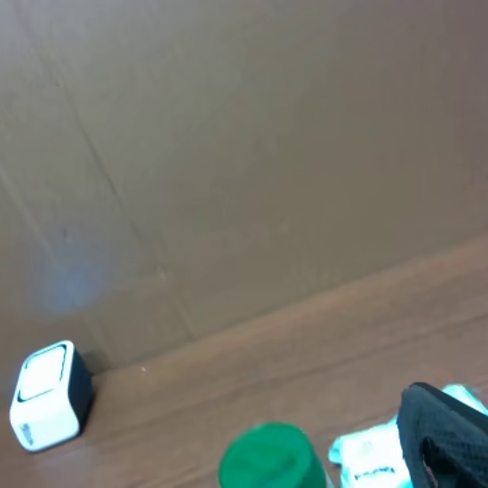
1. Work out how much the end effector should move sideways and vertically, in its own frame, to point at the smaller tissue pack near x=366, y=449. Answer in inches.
Right 5 in, down 8 in
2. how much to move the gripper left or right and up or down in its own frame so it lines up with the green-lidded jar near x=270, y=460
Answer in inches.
Right 2 in, down 7 in
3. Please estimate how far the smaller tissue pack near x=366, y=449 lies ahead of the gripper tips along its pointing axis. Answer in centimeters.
16 cm
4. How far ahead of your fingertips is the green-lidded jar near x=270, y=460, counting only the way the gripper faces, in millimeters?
127 mm
